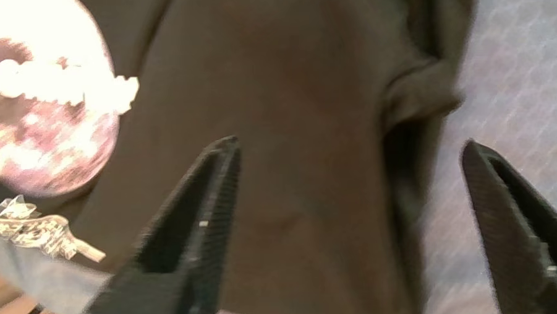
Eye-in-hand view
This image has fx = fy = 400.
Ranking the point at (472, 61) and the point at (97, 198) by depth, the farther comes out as the point at (97, 198).
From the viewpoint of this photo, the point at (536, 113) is 5.0 inches away.
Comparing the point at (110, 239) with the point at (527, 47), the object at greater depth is the point at (110, 239).
